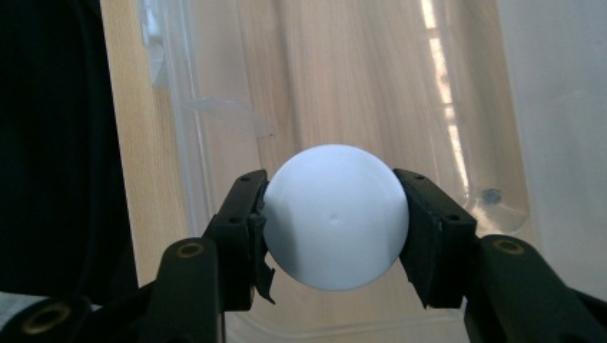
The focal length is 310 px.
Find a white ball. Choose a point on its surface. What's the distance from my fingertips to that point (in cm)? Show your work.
Where the fingertips would meet: at (327, 189), depth ≈ 11.2 cm
White ball: at (335, 210), depth ≈ 8.5 cm
Ahead = object depth - fingertip depth = 8.5 - 11.2 = -2.7 cm
Right of the fingertips ≈ 0.0 cm
Down from the fingertips ≈ 0.4 cm
Straight-line distance = sqrt(ahead^2 + right^2 + down^2) = sqrt((-2.7)^2 + 0.0^2 + 0.4^2) = 2.7 cm
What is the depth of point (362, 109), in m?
0.21
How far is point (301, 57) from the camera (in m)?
0.21
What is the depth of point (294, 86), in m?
0.21
